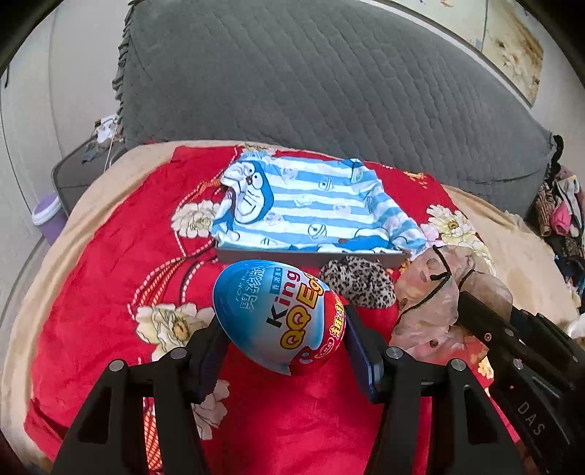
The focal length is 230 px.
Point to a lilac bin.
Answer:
(45, 216)

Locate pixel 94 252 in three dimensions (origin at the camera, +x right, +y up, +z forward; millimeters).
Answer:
(-327, -3, 276)

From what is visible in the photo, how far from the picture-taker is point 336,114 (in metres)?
0.591

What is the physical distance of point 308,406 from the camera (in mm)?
202

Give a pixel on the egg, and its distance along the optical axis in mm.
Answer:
(279,316), 84 mm

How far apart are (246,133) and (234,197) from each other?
1.263 feet

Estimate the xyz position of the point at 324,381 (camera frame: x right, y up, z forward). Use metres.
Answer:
(0.039, -0.148, 0.223)

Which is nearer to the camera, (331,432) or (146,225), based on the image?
(331,432)

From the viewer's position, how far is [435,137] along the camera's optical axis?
610 mm

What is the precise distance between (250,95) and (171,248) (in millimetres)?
515

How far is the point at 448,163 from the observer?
0.664 m

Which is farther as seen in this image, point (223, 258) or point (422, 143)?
point (422, 143)

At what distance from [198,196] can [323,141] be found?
0.446 meters

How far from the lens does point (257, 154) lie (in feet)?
1.536

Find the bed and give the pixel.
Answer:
[91,292]

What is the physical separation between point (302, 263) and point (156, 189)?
1.111ft

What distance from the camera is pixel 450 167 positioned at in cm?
67.3

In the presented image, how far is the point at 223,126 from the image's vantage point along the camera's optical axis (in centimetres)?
60.3

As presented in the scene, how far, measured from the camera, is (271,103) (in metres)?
0.568

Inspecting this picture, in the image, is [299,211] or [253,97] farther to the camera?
[253,97]
